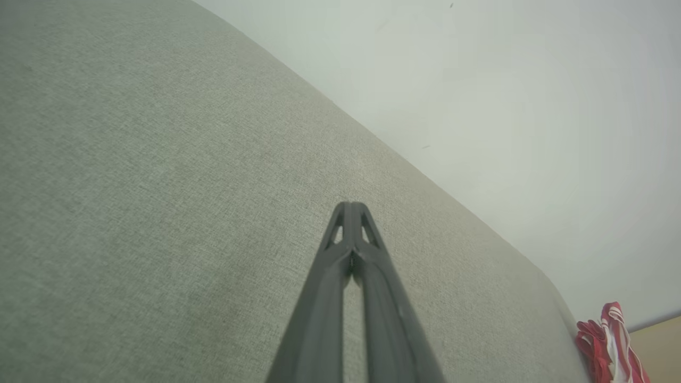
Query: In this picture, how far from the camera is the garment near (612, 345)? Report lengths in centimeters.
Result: Around 40.0 centimeters.
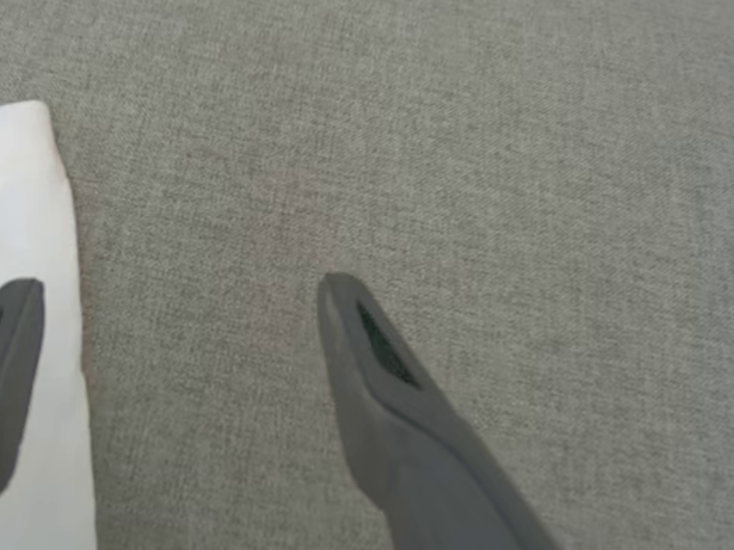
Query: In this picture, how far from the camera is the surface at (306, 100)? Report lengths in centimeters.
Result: Around 17.6 centimeters.
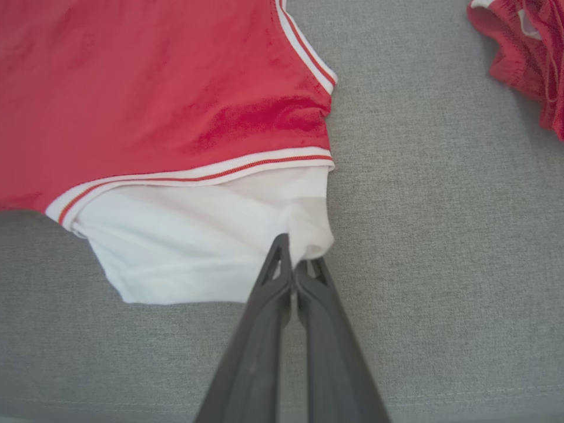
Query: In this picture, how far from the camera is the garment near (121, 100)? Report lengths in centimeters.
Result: Around 21.5 centimeters.
